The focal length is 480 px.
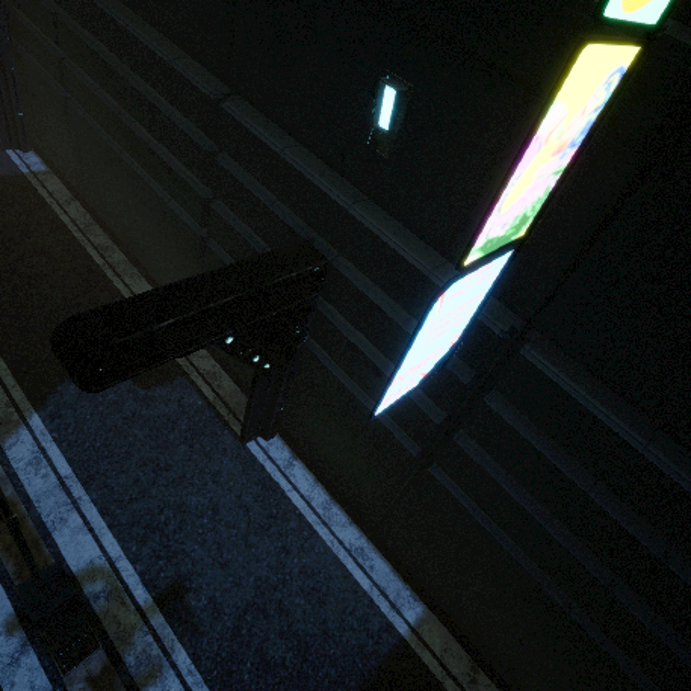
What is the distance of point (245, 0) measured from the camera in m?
6.61

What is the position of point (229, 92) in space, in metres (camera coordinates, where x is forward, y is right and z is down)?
(7.80, -1.90, -4.17)

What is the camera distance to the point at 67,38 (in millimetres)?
10438

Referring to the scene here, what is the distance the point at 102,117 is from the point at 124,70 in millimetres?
1729

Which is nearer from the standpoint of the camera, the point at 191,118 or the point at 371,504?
the point at 191,118

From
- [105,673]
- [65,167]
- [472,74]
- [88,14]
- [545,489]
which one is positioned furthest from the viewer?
[65,167]

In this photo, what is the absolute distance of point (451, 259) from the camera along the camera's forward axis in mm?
5915

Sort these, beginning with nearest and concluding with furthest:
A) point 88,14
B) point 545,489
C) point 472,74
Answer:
1. point 472,74
2. point 545,489
3. point 88,14

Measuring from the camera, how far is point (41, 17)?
10.9 m

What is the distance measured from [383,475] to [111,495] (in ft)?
16.1

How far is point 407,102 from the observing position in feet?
17.9

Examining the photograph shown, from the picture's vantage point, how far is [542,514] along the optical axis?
250 inches

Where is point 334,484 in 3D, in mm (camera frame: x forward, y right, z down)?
(10209, -189, 2834)

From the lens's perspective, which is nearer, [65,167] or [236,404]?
[236,404]

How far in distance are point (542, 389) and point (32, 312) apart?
35.9ft

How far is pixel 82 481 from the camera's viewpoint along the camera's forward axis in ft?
29.9

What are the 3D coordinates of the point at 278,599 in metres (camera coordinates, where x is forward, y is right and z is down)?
(8.68, -1.11, 4.33)

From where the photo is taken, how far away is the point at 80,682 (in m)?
7.36

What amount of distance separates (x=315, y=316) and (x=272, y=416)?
282 cm

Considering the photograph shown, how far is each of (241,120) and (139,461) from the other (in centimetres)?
654

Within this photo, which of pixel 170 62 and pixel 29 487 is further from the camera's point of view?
pixel 29 487

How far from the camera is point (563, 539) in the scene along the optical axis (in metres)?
6.23

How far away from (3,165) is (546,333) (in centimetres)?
1585
